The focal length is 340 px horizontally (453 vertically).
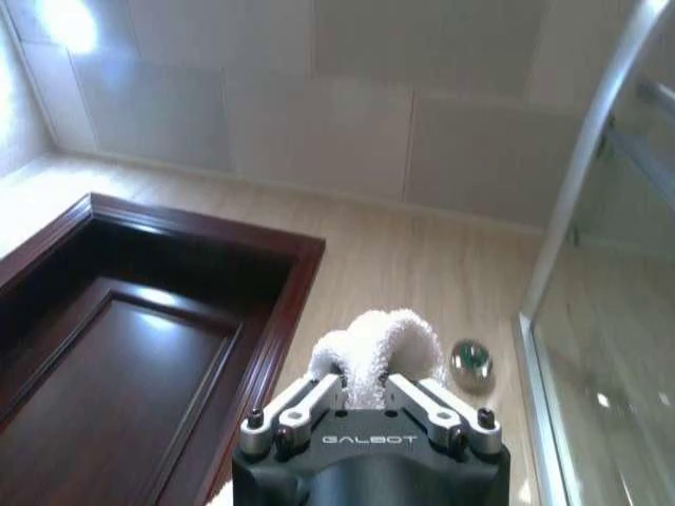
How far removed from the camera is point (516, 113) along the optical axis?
937mm

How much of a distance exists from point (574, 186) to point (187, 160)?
1.211 metres

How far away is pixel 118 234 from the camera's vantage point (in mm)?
1064

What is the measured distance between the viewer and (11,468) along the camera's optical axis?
692mm

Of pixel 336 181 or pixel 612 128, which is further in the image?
pixel 336 181

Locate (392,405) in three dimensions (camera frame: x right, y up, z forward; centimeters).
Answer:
(2.5, -5.6, 17.1)

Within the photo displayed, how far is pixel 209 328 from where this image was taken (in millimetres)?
947

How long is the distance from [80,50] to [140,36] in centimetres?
26.6

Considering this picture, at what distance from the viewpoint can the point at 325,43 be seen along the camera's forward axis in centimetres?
98.2

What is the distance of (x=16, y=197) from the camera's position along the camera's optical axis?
3.835ft

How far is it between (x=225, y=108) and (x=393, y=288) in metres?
0.728

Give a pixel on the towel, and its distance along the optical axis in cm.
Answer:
(378, 353), 19.3 cm

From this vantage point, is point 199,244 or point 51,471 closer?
point 51,471

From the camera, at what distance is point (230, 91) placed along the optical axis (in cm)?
111.5

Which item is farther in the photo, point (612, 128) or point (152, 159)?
point (152, 159)

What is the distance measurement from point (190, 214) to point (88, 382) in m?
0.437

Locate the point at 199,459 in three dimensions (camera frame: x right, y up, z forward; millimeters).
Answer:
(-297, -318, 706)

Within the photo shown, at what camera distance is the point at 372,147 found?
3.541 ft
